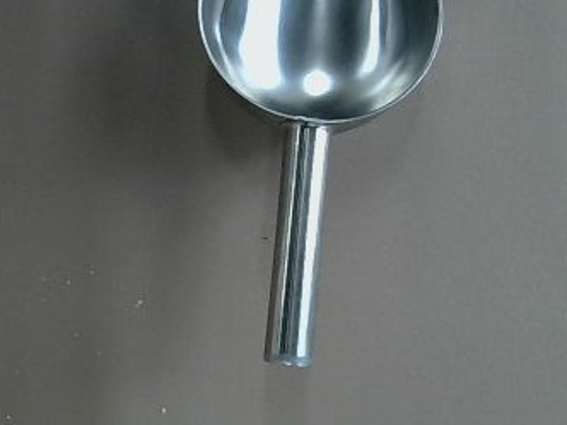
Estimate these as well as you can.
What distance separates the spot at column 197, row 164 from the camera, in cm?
35.3 cm
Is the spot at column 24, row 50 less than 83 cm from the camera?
Yes
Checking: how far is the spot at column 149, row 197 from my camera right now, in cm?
35.1 cm
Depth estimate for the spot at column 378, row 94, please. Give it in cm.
32.2 cm
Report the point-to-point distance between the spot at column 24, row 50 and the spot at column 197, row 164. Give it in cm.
9.4 cm
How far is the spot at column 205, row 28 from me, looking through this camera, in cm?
31.2 cm
